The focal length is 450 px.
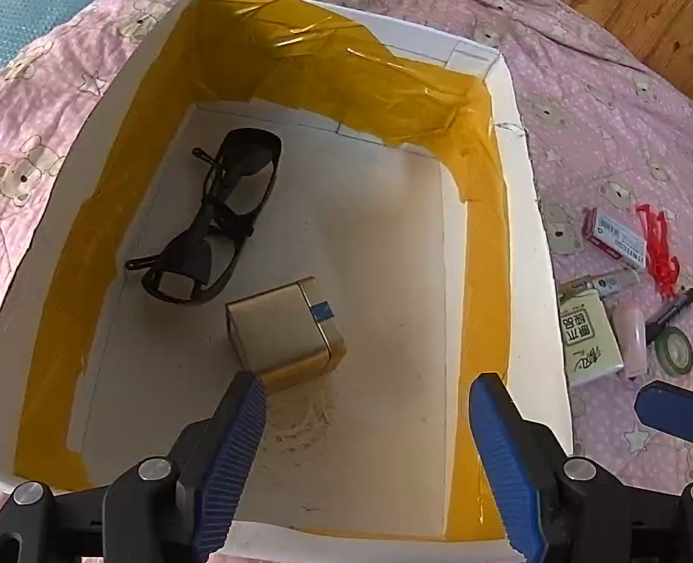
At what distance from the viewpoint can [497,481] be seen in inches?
3.56

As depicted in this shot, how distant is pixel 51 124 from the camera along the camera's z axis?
11.93 inches

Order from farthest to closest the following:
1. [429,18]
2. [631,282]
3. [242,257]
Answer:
1. [429,18]
2. [631,282]
3. [242,257]

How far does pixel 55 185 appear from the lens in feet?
0.515

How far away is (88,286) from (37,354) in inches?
2.34

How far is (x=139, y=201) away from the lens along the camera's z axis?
267mm

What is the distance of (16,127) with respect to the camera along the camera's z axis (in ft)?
0.961

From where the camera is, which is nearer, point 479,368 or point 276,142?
point 479,368

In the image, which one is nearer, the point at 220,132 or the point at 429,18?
the point at 220,132

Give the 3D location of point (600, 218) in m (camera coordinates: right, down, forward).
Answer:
(0.238, -0.058, 0.373)

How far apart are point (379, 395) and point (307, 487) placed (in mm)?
72

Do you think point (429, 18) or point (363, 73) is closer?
point (363, 73)

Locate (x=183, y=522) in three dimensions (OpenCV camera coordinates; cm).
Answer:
(-3.0, 4.4, 6.9)

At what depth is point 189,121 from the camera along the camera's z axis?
0.325 m

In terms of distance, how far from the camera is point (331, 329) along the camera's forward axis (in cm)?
23.3

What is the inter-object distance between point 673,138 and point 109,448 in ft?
2.487

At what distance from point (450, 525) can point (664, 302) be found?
0.311m

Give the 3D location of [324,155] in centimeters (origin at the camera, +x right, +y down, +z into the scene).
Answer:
(-1.8, -9.9, 34.6)

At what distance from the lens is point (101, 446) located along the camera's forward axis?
218 millimetres

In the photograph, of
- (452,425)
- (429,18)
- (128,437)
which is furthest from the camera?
(429,18)

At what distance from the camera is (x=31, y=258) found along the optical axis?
14.7 cm

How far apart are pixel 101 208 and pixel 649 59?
2.478 feet

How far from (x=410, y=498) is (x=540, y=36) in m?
0.597
